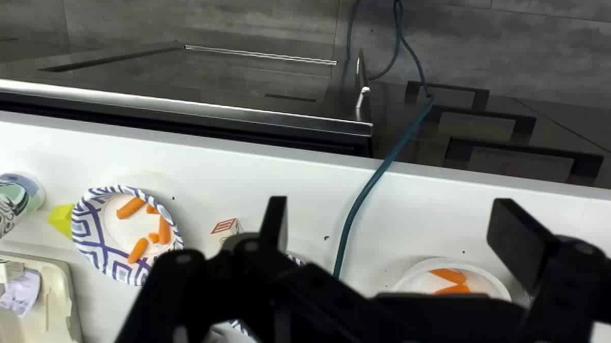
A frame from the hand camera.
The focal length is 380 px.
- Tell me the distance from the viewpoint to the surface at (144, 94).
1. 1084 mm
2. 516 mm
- 2
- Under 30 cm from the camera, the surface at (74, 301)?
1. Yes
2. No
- 2
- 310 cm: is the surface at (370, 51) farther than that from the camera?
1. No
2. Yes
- 1
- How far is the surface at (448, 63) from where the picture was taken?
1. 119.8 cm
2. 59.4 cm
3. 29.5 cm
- 1
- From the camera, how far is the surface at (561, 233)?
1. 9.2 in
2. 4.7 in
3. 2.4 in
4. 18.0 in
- 4
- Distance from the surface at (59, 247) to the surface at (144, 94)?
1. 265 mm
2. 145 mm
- 1
